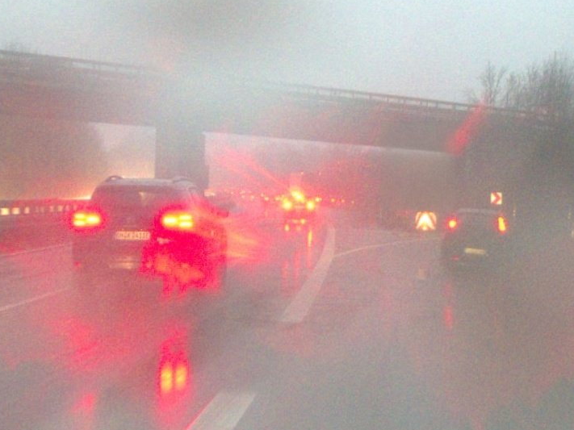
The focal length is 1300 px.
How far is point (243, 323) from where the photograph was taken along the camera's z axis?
1774 centimetres

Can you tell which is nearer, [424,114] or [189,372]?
[189,372]

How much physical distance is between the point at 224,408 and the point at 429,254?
42372 mm

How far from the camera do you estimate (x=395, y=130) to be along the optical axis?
74974mm

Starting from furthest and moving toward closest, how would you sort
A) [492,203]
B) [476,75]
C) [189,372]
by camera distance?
[476,75] → [492,203] → [189,372]

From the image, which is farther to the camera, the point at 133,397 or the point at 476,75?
the point at 476,75

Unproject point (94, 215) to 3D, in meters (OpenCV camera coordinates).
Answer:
(-2.50, 0.01, 17.44)

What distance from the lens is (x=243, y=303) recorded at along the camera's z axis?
57.7 ft

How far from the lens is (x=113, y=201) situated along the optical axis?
1750 centimetres

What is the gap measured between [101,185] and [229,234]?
5.80 ft

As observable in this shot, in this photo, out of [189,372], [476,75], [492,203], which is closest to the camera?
[189,372]

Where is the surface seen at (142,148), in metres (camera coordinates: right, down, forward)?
(-1.88, -0.84, 17.42)

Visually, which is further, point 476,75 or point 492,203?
point 476,75

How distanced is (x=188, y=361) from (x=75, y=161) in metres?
2.87

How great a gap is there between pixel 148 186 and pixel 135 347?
2.02m

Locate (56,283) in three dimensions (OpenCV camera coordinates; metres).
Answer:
(-2.99, 0.85, 17.48)

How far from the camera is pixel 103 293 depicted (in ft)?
57.2

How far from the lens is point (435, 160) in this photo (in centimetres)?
7483

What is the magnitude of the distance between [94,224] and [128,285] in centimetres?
89

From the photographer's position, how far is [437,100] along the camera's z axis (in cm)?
7462

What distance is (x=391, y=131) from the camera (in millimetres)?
74978

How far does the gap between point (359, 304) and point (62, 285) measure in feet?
113

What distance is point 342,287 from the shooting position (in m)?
51.6
